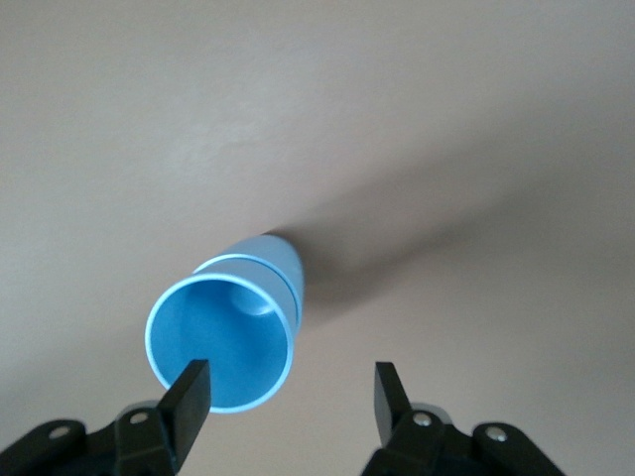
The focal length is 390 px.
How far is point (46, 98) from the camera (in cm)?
32.8
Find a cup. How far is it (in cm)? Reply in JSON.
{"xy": [232, 314], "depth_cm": 30.7}
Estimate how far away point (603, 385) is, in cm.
36.2
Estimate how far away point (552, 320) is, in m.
0.350
